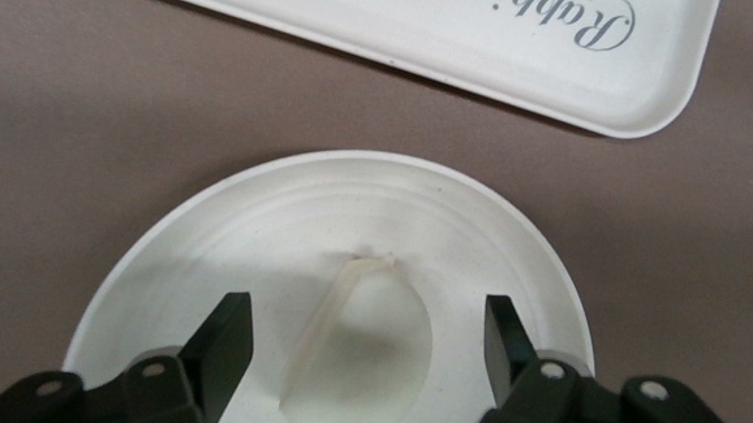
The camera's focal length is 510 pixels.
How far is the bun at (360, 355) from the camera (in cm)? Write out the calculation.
Actual size ≈ 4.2 cm
Opposite edges: (308, 325), (419, 389)
Apparent size = √((419 - 308)² + (389 - 325)²) = 128 px
Depth = focal length · actual size / apparent size = 510 · 4.2 / 128 = 16.7 cm
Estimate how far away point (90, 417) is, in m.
0.102
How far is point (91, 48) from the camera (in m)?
0.183
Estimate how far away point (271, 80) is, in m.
0.196
